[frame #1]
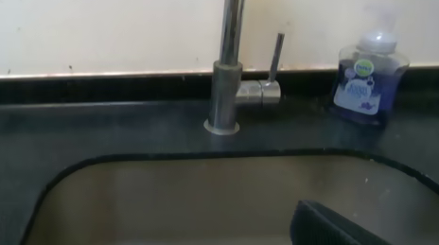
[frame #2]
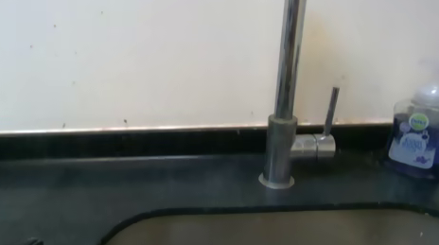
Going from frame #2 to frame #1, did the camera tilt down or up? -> down
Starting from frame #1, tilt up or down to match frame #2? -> up
